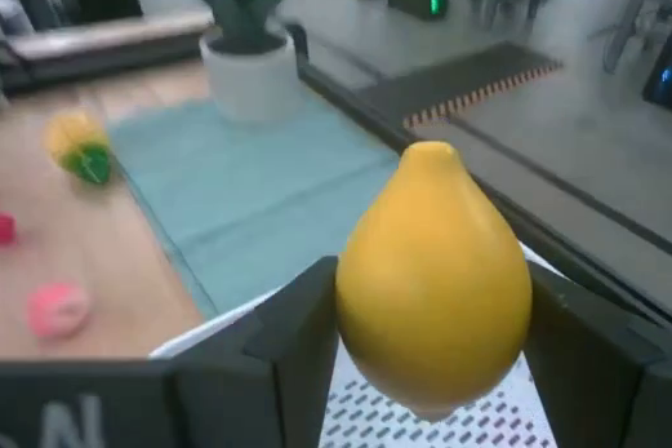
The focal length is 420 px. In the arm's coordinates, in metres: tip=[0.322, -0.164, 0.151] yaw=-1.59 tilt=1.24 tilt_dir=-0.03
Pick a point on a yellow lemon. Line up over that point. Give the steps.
Yellow lemon: at (434, 279)
Going straight down, the gripper lands at: (427, 283)
Gap right in the picture: about -0.002 m
Gap up in the picture: about -0.018 m
Picture right, in the arm's axes = (cos(yaw), sin(yaw)) = (cos(-1.59), sin(-1.59)) = (-0.019, -1.000)
Picture up, in the arm's axes = (-sin(yaw), cos(yaw)) = (1.000, -0.019)
Move = gap right * picture right + gap up * picture up = -0.002 * (-0.019, -1.000) + (-0.018) * (1.000, -0.019) = (-0.018, 0.002) m
Target = tip + move = (0.322, -0.164) + (-0.018, 0.002) = (0.304, -0.162) m
Distance to move = sqrt((-0.018)^2 + 0.002^2) = 0.018 m
Lined up before the move (within 0.02 m)? 0.018 < 0.02, so yes
